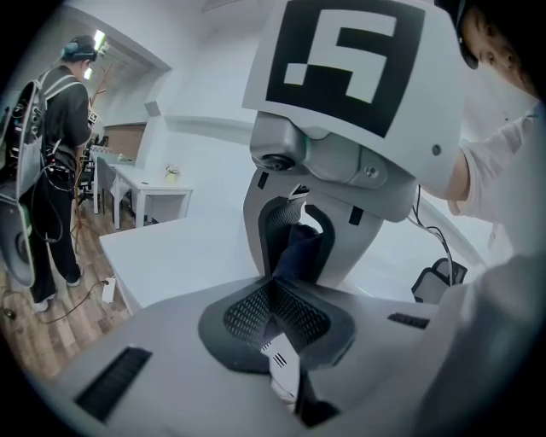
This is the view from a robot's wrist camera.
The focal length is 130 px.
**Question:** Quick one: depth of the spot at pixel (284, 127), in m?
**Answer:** 0.063 m

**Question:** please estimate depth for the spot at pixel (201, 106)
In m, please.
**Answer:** 0.953 m

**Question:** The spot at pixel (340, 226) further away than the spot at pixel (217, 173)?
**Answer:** no

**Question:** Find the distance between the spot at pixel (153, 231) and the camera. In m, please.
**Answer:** 0.397 m

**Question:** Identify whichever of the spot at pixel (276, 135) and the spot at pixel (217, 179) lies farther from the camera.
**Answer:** the spot at pixel (217, 179)

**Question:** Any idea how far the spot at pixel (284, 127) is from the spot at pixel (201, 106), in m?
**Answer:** 1.556 m

